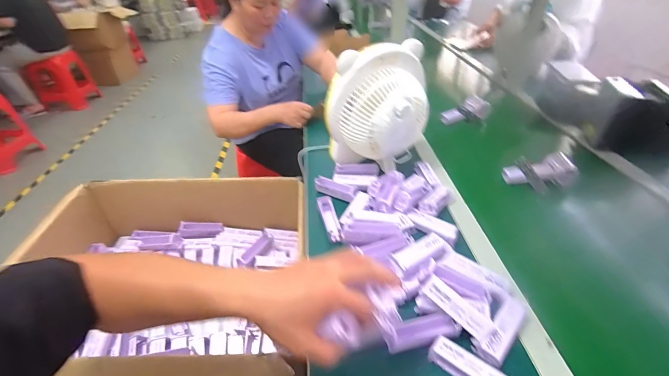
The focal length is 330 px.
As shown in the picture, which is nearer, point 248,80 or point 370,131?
point 370,131

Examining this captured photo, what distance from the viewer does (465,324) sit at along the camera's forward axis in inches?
17.77

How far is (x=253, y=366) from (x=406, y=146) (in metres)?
0.530

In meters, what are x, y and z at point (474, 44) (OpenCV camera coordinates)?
(0.745, -0.765, 1.763)

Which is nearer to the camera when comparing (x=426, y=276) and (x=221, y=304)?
(x=221, y=304)

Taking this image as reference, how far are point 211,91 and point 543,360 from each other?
3.613 feet

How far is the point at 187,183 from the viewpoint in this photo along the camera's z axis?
0.786 metres

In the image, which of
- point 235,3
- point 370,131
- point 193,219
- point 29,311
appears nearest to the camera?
point 29,311

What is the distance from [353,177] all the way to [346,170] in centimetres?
3.0

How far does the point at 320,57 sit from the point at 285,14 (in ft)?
0.724

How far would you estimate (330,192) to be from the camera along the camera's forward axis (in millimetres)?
747

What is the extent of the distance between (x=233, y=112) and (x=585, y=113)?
3.339 ft

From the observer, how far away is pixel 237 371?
469 mm

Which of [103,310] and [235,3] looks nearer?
[103,310]

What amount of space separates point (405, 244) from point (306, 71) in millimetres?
944

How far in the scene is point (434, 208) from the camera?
64.5 centimetres

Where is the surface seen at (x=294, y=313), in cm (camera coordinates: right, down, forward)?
(-4.1, 12.7, 33.6)

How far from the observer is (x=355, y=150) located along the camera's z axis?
771 millimetres

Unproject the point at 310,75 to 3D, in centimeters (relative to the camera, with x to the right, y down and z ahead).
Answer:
(-9.3, -44.4, 130.7)

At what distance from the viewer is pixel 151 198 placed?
0.798m

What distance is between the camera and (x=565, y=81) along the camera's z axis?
1.158 meters

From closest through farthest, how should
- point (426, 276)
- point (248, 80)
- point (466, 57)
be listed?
point (426, 276) → point (248, 80) → point (466, 57)

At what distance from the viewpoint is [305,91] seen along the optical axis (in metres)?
1.349
